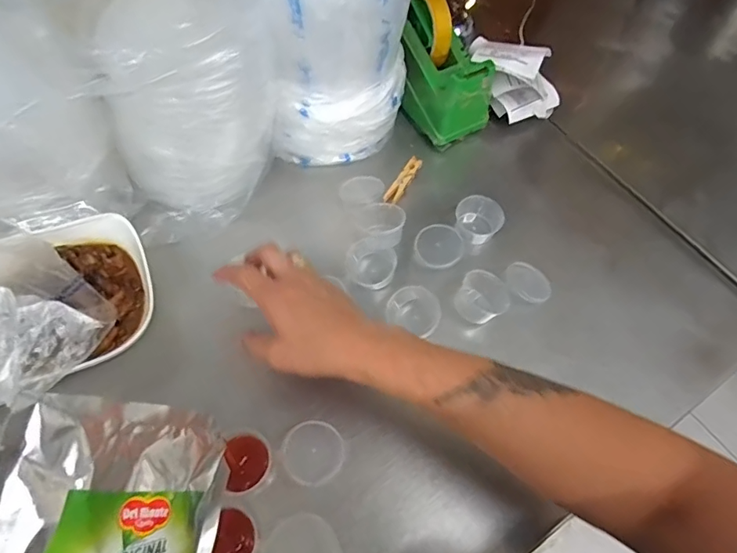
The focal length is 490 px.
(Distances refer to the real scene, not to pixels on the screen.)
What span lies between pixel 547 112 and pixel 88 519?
0.627 metres

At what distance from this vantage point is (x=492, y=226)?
53.5 cm

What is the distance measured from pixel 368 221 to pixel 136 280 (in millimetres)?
236

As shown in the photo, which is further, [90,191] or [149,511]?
[90,191]

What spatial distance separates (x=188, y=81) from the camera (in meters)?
0.374

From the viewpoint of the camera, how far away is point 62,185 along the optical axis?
1.378 ft

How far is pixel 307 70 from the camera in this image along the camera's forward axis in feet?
1.554

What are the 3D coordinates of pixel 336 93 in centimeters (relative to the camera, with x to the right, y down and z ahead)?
(-3.3, -18.6, 49.7)

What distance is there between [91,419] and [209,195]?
1.021ft

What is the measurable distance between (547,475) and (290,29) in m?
0.415

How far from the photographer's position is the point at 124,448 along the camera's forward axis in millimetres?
286

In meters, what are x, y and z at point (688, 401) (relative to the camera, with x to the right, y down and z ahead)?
(0.307, 0.120, 0.468)

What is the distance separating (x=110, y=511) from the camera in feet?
0.881

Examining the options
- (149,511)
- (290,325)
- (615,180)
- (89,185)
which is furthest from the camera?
(615,180)

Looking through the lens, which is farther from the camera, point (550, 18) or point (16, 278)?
point (550, 18)

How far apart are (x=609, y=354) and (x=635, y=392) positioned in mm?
41

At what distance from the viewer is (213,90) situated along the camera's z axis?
387 millimetres

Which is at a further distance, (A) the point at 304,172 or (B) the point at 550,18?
(B) the point at 550,18

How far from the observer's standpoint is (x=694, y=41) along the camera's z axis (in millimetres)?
874

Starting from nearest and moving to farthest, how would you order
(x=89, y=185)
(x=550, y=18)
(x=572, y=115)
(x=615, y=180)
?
(x=89, y=185), (x=615, y=180), (x=550, y=18), (x=572, y=115)

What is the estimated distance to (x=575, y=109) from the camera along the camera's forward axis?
41.57 inches

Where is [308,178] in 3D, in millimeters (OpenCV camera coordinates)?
(-77, -125, 618)

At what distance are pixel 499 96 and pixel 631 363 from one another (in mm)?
349
